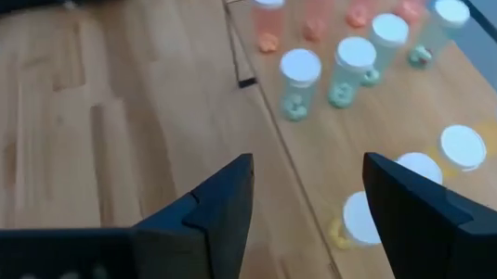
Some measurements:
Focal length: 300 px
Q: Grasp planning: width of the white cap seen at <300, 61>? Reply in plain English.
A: It's about 2.6 cm across.
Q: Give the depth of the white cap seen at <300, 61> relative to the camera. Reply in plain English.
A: Around 19.9 cm.
